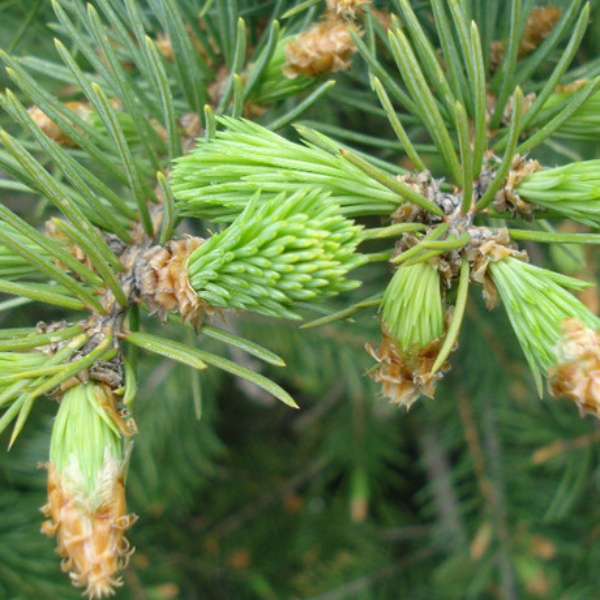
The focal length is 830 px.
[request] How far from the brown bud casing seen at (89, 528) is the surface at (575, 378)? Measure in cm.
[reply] Approximately 5.1 cm
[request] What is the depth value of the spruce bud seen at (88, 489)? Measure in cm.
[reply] Approximately 8.5 cm
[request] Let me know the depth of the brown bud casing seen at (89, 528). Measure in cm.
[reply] Approximately 8.4 cm
